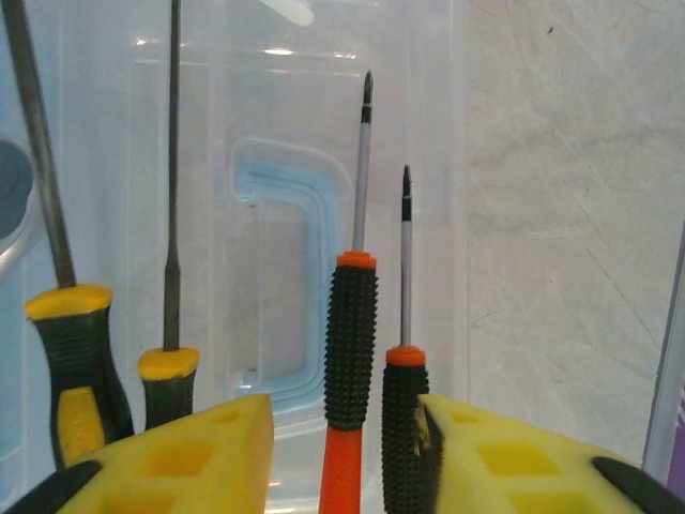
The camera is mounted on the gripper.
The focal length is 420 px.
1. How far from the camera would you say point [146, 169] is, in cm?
21.3cm
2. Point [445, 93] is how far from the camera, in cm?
23.7cm
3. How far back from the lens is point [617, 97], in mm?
255mm
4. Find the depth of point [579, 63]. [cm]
25.1cm
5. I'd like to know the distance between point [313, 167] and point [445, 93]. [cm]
8.8cm
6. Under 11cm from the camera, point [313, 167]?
no
